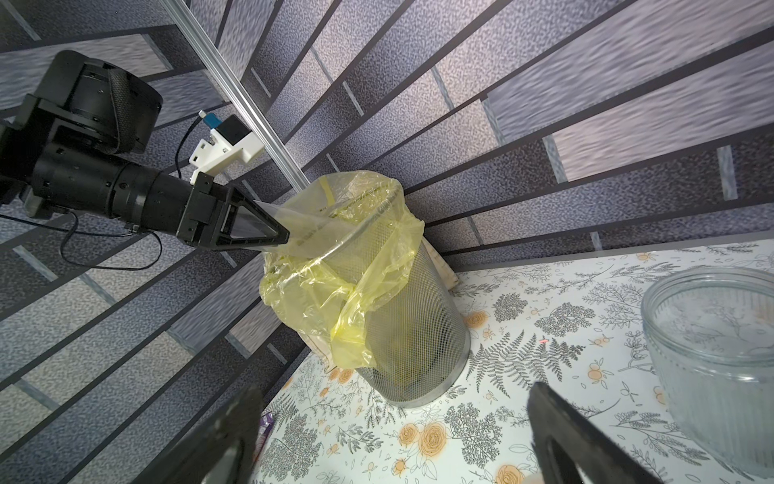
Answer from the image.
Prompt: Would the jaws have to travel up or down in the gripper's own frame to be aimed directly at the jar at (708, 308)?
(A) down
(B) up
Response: (A) down

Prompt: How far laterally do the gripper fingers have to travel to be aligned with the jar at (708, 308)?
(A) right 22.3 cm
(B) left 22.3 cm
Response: (A) right 22.3 cm

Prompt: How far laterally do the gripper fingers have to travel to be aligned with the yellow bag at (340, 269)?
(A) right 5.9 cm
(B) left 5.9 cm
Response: (B) left 5.9 cm

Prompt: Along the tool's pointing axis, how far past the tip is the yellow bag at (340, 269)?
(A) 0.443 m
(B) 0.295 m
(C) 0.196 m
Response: (C) 0.196 m

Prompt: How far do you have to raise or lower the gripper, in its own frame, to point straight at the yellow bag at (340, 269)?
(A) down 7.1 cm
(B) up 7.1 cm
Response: (A) down 7.1 cm

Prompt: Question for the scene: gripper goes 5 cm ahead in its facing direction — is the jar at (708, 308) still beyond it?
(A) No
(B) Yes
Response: (B) Yes

